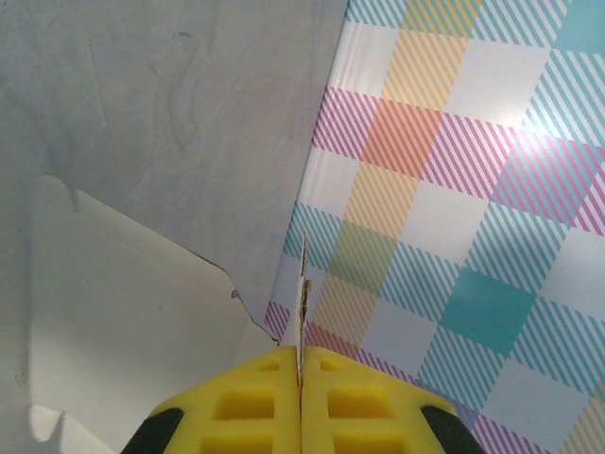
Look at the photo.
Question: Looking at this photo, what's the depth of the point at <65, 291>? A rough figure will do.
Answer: 11 inches.

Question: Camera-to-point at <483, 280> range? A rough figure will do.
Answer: 18 inches.

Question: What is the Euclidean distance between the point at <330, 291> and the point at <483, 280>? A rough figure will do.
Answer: 8 inches.

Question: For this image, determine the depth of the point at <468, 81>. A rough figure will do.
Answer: 18 inches.

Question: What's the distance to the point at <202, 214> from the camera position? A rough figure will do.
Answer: 16 inches.

